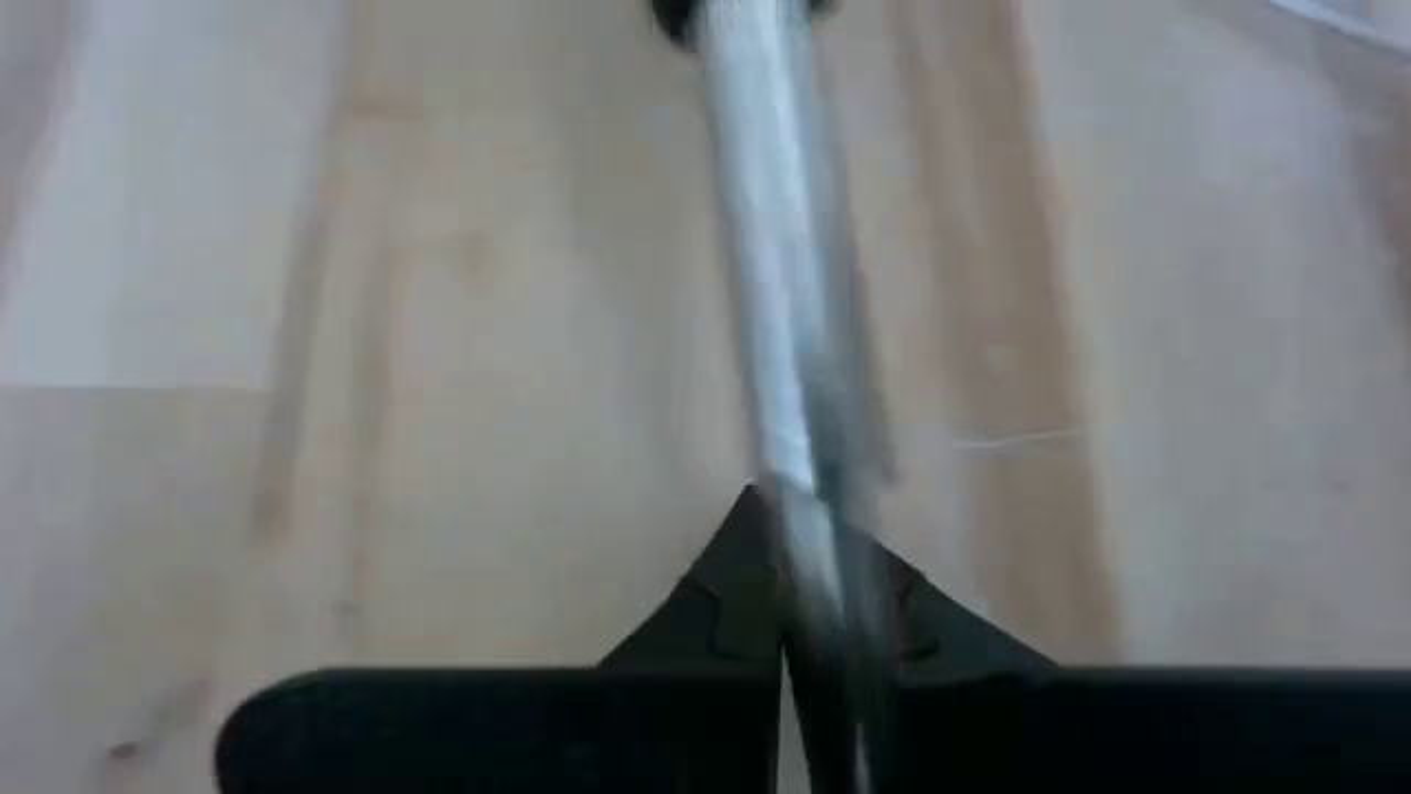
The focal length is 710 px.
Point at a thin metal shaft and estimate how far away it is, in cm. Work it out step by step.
Location: (816, 417)
Opposite edges: (750, 401), (872, 384)
Size in pixels = √((872 − 750)² + (401 − 384)²) = 123 px
Actual size ≈ 2.0 cm
Depth = focal length × actual size ÷ size in pixels = 710 × 2.0 ÷ 123 = 11.5 cm
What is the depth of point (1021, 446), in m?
0.115
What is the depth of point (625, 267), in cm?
11.6
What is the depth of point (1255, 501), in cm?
11.7
